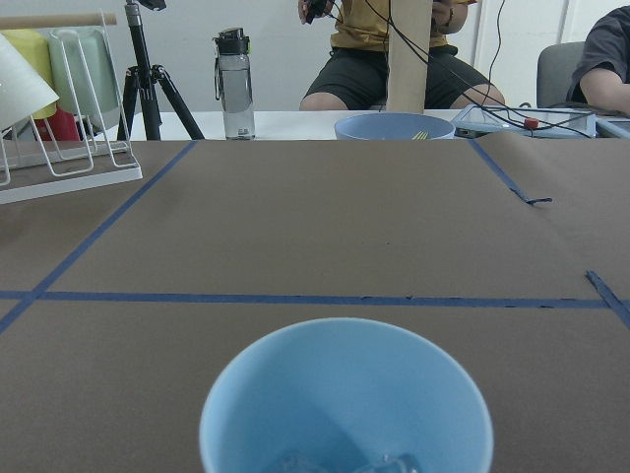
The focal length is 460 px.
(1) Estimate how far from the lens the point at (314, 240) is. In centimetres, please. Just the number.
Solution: 39.5
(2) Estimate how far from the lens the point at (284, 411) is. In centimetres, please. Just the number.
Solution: 16.0
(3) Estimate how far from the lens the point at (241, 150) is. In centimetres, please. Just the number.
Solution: 63.3
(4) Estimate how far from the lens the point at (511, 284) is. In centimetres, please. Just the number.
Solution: 33.0
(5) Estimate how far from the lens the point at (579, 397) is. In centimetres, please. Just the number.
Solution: 23.6
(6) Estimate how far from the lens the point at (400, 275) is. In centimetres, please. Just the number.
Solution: 34.3
